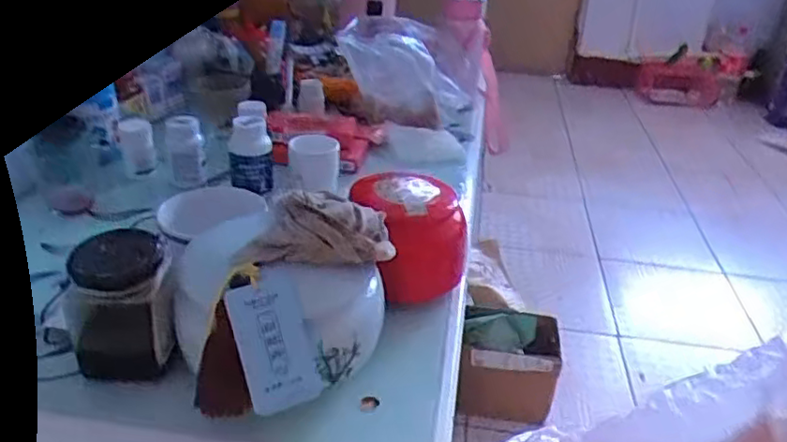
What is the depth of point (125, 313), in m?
0.47
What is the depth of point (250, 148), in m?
0.75
